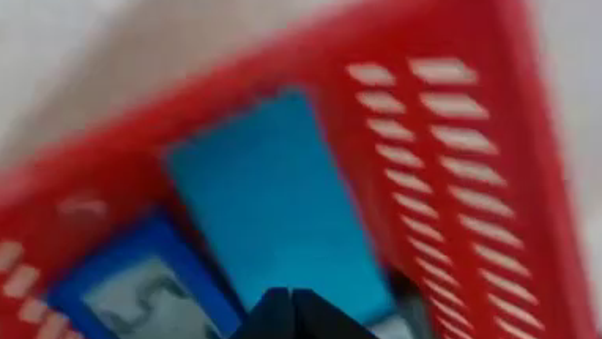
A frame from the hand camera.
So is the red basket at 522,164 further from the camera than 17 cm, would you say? No
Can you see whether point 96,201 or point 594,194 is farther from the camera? Point 594,194
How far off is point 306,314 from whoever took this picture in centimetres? 9.0 cm
